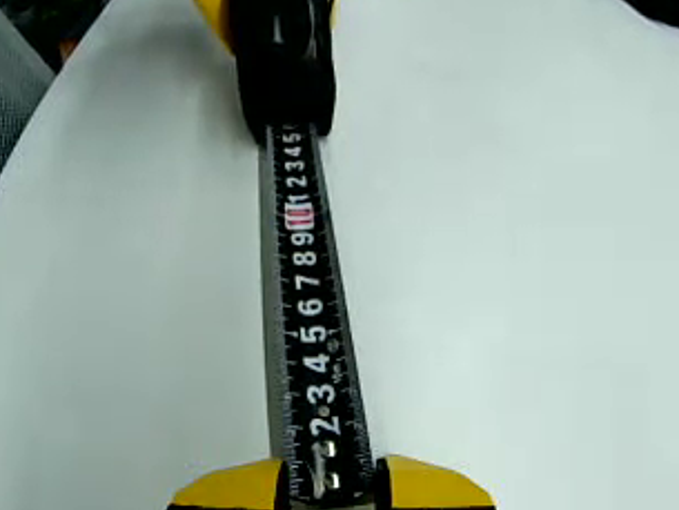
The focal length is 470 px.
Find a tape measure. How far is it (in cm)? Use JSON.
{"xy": [323, 448], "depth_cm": 11.5}
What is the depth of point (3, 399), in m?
0.132
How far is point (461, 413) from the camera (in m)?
0.135
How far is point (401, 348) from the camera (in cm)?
15.1
